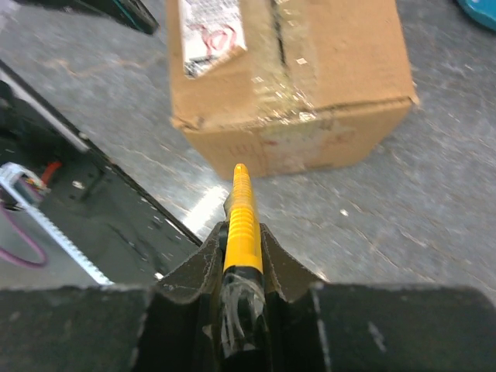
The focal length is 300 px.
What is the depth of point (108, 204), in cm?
43.2
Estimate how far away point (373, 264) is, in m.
0.380
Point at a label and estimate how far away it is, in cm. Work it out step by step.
Pixel: (212, 32)
Opposite edges: (182, 39), (243, 35)
Apparent span = sqrt((243 - 182)^2 + (39 - 35)^2) = 61 px
True span: about 5.2 cm
Distance = focal length * true span / apparent span = 300 * 5.2 / 61 = 25.6 cm
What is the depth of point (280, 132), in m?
0.247
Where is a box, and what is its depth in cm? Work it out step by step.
Pixel: (314, 87)
Opposite edges: (171, 90), (411, 78)
Apparent span = sqrt((411 - 171)^2 + (90 - 78)^2) = 240 px
True span: about 18.7 cm
Distance = focal length * true span / apparent span = 300 * 18.7 / 240 = 23.4 cm
